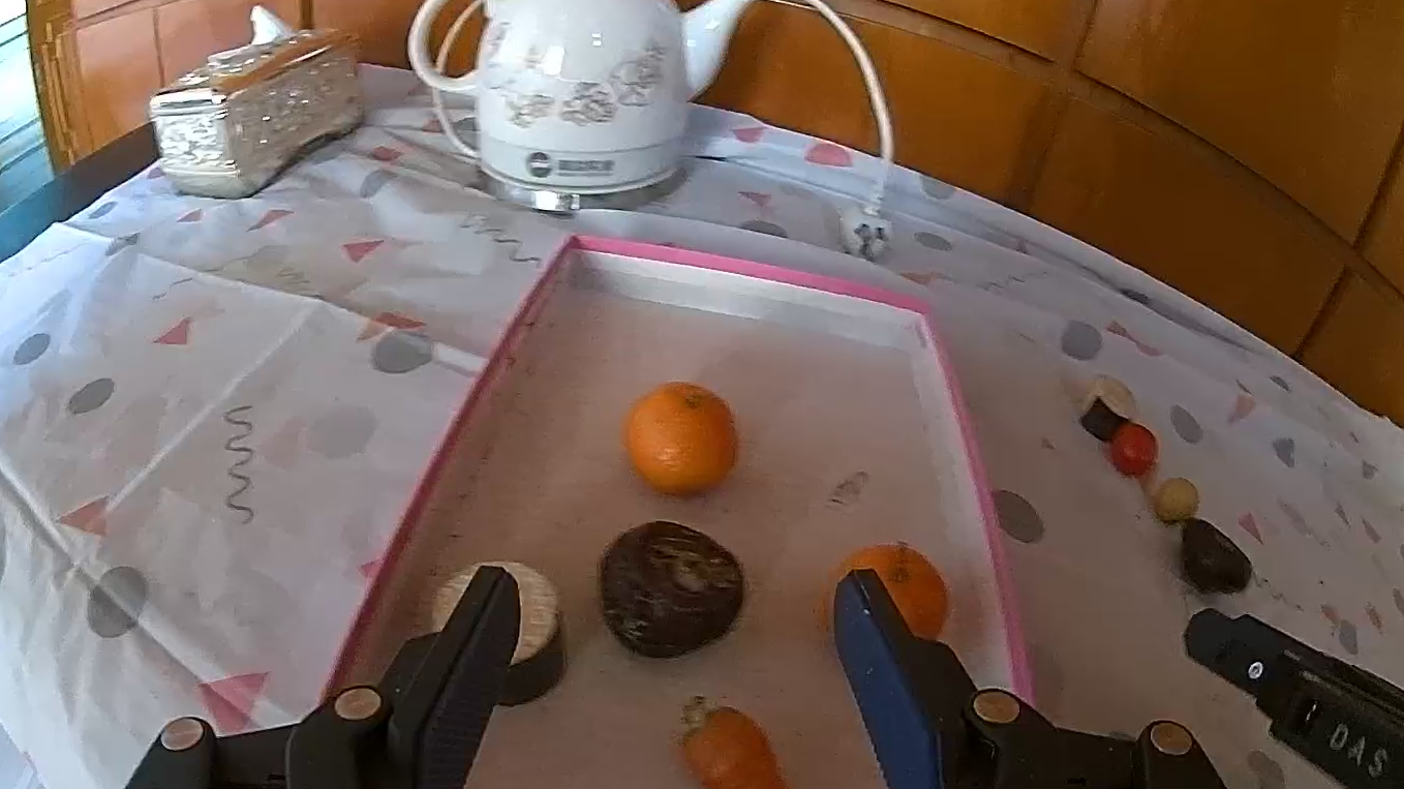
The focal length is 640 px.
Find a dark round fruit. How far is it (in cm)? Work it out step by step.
Position in the image: (672, 586)
Opposite edges: (600, 599), (743, 578)
Apparent size = √((743 - 600)² + (599 - 578)²) = 145 px
Physical size ≈ 4.3 cm
Depth = focal length × physical size / apparent size = 640 × 4.3 / 145 = 19.0 cm
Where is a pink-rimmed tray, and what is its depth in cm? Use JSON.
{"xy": [953, 419], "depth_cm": 24.3}
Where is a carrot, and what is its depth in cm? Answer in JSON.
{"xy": [746, 787], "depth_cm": 14.3}
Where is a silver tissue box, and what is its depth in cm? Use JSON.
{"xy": [254, 112], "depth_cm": 37.0}
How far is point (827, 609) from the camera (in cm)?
20.1
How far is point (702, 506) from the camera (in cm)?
22.9
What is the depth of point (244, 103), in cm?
35.7
